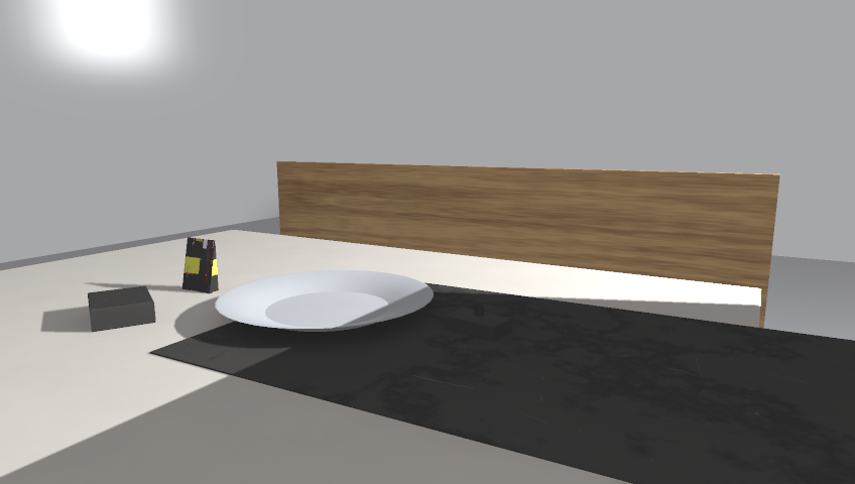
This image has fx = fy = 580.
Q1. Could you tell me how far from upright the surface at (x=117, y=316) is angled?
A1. 0°

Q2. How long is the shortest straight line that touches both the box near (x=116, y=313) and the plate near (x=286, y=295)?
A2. 2.6 inches

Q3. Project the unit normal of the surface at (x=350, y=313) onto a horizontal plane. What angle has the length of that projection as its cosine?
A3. 90°

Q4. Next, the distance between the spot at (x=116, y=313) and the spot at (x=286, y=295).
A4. 7.5 inches

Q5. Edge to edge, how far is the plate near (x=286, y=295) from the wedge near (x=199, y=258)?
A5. 2.6 inches

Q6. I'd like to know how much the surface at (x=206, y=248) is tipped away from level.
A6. 77°

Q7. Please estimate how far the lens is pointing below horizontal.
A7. 10°

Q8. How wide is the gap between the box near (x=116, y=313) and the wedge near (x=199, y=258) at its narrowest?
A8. 2.8 inches

